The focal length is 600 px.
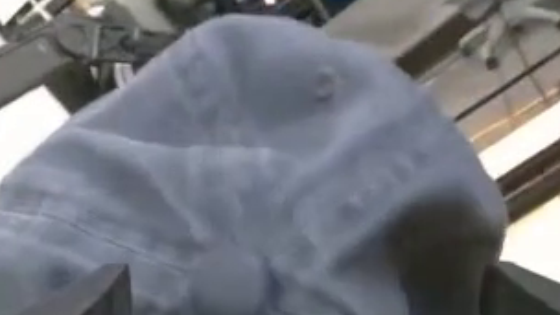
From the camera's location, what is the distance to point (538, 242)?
64.1 cm

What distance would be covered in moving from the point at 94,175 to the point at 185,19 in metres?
3.99

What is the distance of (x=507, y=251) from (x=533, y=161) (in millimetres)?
144

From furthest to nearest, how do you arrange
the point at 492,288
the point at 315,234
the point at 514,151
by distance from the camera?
the point at 514,151, the point at 315,234, the point at 492,288

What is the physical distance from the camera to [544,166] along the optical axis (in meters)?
0.73

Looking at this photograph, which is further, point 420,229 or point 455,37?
point 455,37

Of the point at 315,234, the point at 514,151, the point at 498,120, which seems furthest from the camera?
the point at 498,120

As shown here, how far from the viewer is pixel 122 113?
145 mm

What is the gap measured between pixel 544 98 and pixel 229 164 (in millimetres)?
2887

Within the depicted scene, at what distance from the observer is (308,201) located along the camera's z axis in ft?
0.42

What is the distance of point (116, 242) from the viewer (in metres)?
0.13

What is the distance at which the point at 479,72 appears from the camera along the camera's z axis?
3.39 meters

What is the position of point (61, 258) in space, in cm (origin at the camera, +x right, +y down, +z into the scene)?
(-4.9, 2.3, 13.0)

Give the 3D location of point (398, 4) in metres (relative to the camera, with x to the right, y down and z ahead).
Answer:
(0.244, -0.314, 1.249)

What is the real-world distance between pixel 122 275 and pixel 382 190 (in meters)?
0.06

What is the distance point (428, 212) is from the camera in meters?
0.13

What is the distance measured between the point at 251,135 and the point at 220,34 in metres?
0.03

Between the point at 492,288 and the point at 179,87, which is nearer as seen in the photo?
the point at 492,288

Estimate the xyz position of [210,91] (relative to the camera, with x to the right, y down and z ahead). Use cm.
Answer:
(-1.7, -1.6, 14.2)

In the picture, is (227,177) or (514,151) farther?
(514,151)

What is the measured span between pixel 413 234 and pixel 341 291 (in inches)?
0.82

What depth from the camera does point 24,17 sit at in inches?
148.67

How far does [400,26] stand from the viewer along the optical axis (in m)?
1.11
